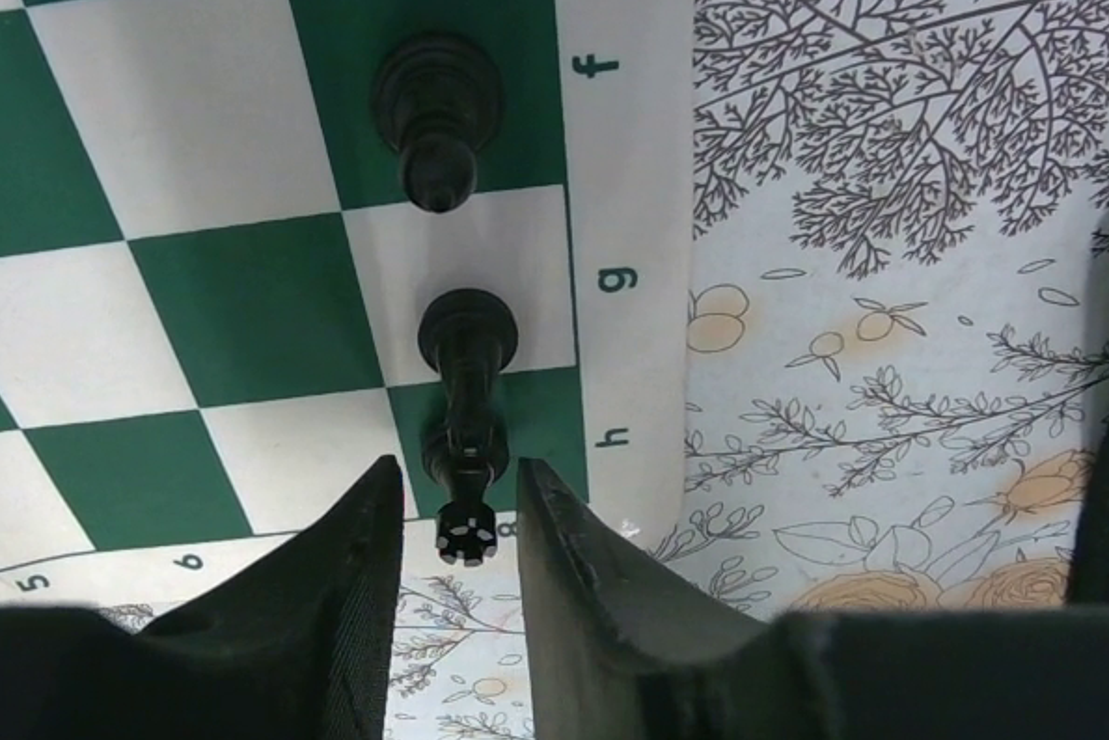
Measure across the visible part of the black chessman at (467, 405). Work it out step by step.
Physical size ≈ 4.8 cm
Edge pixels: (467, 289), (467, 565)
Size in pixels = 565 − 289 = 276 px
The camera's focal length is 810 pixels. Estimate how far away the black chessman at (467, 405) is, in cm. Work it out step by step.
Depth = focal length × physical size / size in pixels = 810 × 4.8 / 276 = 14.1 cm
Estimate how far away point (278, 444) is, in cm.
16.2
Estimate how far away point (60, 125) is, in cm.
12.2
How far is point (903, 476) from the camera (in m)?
0.174
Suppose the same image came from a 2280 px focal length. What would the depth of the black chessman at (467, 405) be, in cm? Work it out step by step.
Depth = focal length × physical size / size in pixels = 2280 × 4.8 / 276 = 39.7 cm
